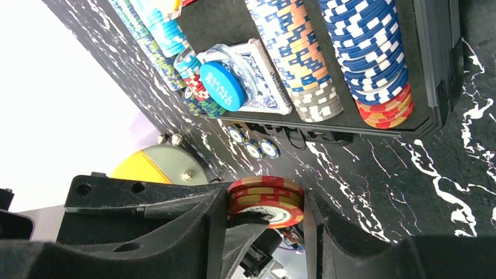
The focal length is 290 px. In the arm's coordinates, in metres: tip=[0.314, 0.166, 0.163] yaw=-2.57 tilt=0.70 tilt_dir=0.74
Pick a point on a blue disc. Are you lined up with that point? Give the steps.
Blue disc: at (220, 82)
Where the gripper would land, going straight down: (265, 195)
Offset right in the image ≈ -0.116 m
Offset up in the image ≈ -0.038 m (measured in the arm's xy plane; from this camera angle, the point appears above the landing spot)
Image right, in the arm's axes = (cos(yaw), sin(yaw)) = (cos(-2.57), sin(-2.57)) = (-0.841, -0.541)
Image up, in the arm's axes = (-sin(yaw), cos(yaw)) = (0.541, -0.841)
Move = offset right · image right + offset up · image up = -0.116 · (-0.841, -0.541) + (-0.038) · (0.541, -0.841) = (0.077, 0.095) m
New position = tip + move = (0.314, 0.166) + (0.077, 0.095) = (0.391, 0.261) m
Distance to move = √(0.077² + 0.095²) = 0.122 m
Lined up (within 0.02 m)? 0.122 ≥ 0.02, so no
